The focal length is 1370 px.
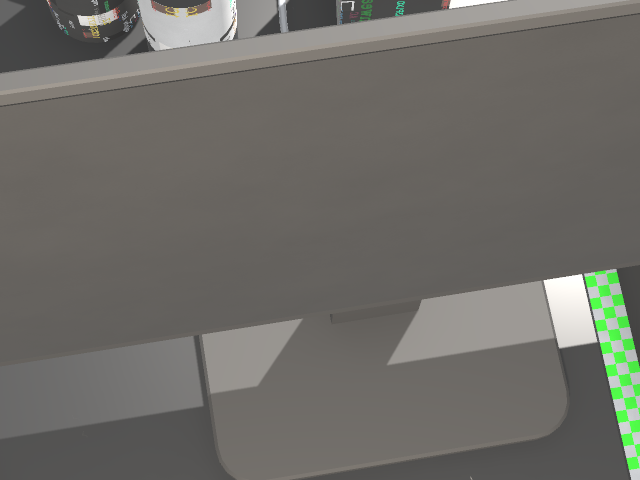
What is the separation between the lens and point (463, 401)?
33.09 inches

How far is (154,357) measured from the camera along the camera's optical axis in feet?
2.805

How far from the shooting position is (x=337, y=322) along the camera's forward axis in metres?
0.852

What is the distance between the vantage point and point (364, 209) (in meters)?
0.624

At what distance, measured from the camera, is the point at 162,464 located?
0.834 metres

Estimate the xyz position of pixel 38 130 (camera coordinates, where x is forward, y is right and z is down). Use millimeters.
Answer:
(482, -99, -39)

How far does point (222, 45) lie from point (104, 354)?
43.2 cm

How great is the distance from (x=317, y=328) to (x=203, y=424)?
3.61 inches

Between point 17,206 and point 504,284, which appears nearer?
point 17,206

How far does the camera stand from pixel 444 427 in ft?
2.740

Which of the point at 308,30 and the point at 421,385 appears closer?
the point at 308,30

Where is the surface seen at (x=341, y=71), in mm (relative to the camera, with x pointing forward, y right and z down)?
(478, 7, -59)

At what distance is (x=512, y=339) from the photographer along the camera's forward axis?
0.853 m

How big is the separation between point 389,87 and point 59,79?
4.73 inches

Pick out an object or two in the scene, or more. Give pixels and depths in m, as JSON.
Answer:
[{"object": "monitor", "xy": [332, 221], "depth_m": 0.632}]

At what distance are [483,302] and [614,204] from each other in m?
0.193

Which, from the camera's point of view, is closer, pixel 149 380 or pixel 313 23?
pixel 149 380

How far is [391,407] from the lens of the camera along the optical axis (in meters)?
0.838
